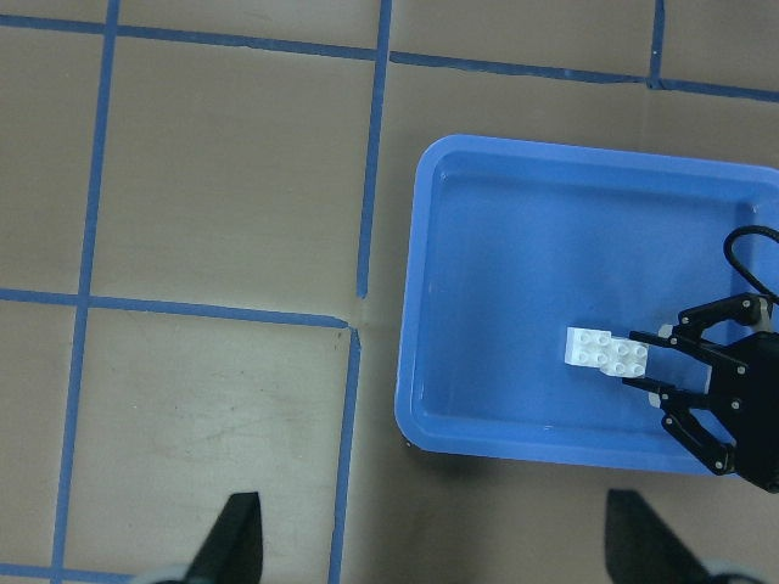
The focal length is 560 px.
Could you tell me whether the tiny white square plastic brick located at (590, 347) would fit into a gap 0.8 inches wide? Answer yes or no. no
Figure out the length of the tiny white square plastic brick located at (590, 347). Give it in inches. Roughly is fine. 3 inches or so.
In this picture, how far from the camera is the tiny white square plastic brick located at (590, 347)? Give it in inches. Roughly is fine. Its depth is about 19 inches.
